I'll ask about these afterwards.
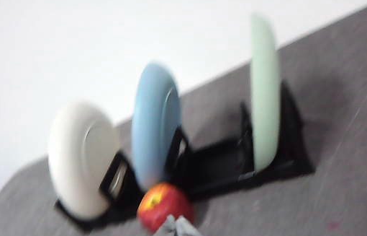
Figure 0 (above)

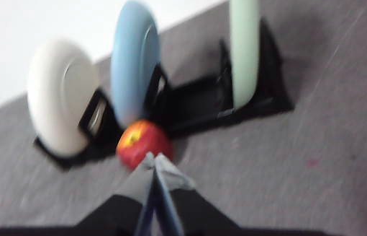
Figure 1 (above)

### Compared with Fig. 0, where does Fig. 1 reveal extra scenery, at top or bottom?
bottom

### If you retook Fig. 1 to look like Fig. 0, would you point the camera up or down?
up

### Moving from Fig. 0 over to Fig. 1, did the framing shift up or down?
down

